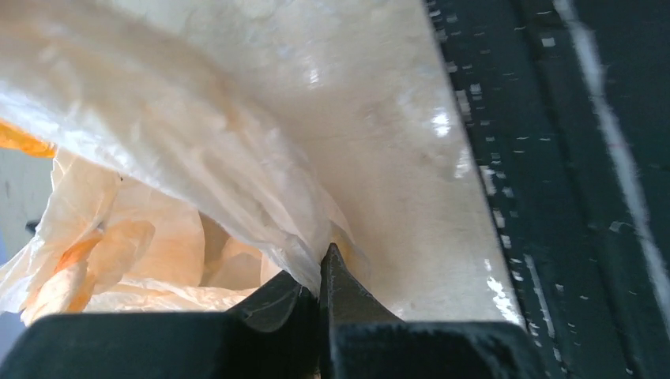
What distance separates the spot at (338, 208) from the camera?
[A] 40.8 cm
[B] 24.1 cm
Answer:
B
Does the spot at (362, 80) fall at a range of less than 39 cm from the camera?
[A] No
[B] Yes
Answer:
B
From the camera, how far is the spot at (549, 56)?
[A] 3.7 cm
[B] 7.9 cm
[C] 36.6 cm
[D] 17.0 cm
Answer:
D
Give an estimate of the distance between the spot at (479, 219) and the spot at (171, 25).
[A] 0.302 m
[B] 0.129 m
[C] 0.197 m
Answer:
A
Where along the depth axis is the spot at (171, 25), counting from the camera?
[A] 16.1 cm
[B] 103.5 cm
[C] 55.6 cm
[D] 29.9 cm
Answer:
D
